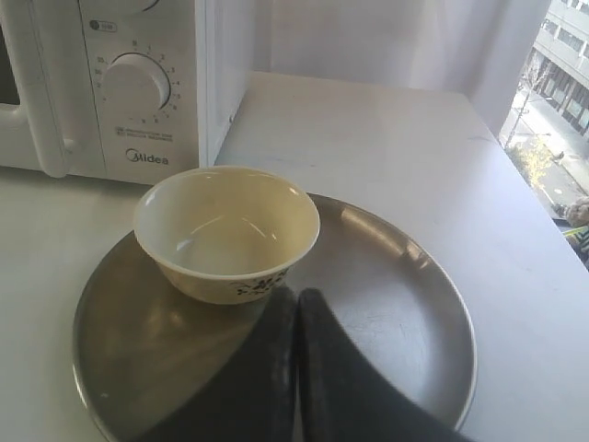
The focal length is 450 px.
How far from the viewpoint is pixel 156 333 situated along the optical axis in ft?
0.931

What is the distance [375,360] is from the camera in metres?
0.285

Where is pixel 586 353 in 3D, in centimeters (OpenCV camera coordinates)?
(20.1, 10.4, 31.4)

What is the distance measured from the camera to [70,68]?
0.332 m

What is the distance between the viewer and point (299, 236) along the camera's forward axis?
1.095ft

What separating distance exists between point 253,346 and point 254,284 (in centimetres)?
19.7

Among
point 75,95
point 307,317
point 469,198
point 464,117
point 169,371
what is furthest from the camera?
point 464,117

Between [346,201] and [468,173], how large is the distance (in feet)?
0.534

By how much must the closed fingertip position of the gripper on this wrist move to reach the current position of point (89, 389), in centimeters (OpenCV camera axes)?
(-11.1, 6.7, 12.6)

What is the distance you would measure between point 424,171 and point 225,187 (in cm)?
24.1

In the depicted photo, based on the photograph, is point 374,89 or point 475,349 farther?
point 374,89

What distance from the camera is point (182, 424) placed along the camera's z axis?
0.062m

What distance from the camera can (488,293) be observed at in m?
0.353

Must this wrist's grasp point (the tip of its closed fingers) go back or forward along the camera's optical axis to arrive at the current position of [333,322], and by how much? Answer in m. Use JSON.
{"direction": "back", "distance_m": 0.025}

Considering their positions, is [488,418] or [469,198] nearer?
[488,418]

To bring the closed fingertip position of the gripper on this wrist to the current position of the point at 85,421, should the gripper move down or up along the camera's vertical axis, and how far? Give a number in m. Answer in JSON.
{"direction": "down", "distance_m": 0.083}

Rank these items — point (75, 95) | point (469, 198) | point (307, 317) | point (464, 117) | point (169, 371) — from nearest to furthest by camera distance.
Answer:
point (307, 317)
point (169, 371)
point (75, 95)
point (469, 198)
point (464, 117)

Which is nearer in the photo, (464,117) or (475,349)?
(475,349)

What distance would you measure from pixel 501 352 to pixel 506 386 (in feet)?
0.086

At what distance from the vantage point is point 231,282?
0.268 meters

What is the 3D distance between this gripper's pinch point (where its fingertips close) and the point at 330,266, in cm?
23.2

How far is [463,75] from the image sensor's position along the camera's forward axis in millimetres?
758

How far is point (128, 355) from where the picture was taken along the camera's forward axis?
0.269 meters

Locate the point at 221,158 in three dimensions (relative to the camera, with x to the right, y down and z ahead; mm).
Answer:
(-76, -46, 478)

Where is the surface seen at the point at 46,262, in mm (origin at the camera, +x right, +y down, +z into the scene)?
(-181, 45, 335)

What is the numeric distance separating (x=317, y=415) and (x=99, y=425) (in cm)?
21.0

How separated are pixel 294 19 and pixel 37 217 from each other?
1.715 feet
